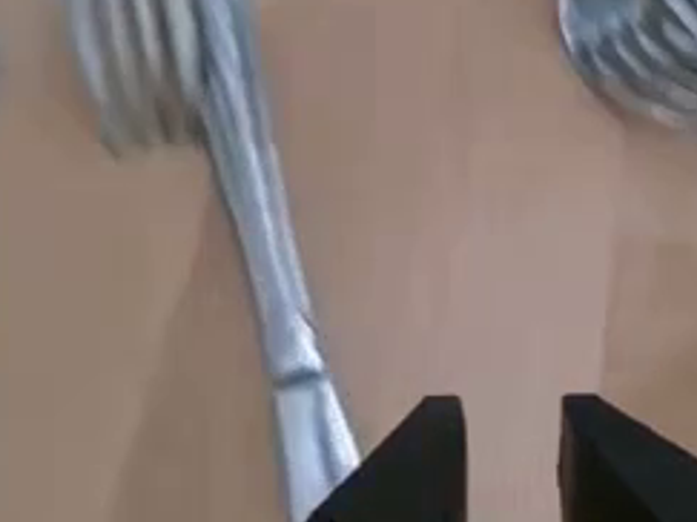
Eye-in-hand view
Question: please estimate depth for pixel <503, 362>
A. 203 mm B. 304 mm C. 455 mm
Answer: A. 203 mm

Question: Camera distance of pixel <216, 434>?
A. 135 mm B. 195 mm C. 64 mm D. 93 mm
Answer: B. 195 mm

Question: the camera and pixel <121, 397> more than 100 mm apart?
A. Yes B. No
Answer: A. Yes

Question: If I'm looking through this camera, how far away is pixel <371, 35>?
A. 109 mm B. 236 mm
Answer: B. 236 mm

